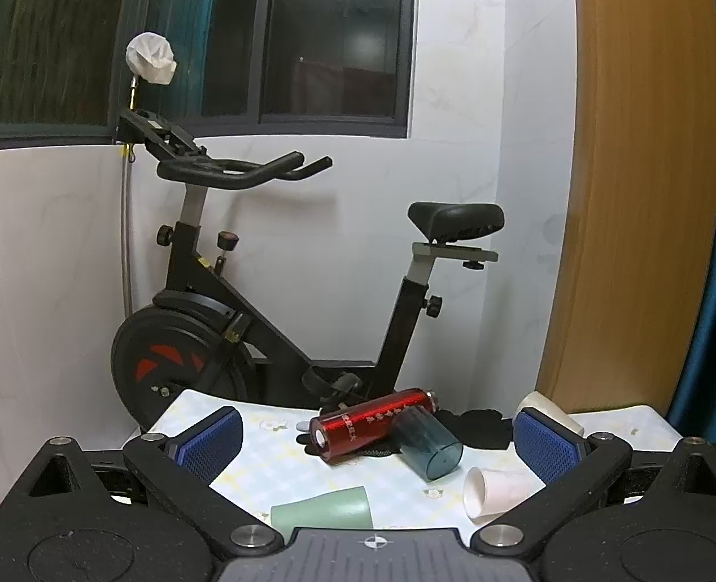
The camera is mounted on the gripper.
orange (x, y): no orange in this image
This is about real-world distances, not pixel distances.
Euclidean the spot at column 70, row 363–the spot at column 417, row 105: 1.16 m
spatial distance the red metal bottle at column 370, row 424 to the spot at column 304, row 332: 0.74 m
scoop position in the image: can't see any scoop
